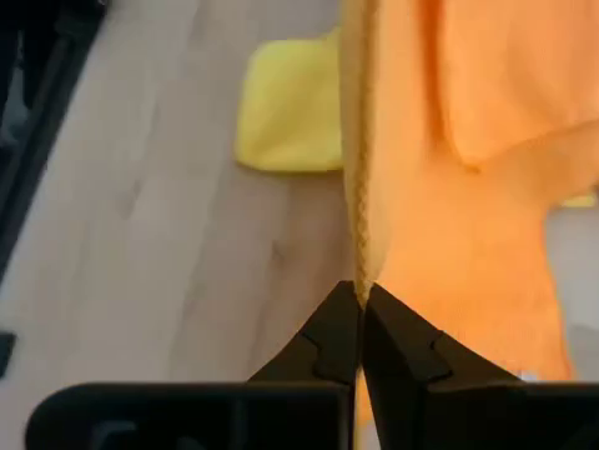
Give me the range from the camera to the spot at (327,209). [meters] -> About 0.280 meters
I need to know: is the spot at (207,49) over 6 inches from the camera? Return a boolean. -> True
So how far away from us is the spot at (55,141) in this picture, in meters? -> About 0.263 meters
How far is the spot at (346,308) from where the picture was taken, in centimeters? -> About 8.6 centimeters
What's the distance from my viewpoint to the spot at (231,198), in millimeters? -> About 272 millimeters
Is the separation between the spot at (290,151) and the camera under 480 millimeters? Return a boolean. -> True
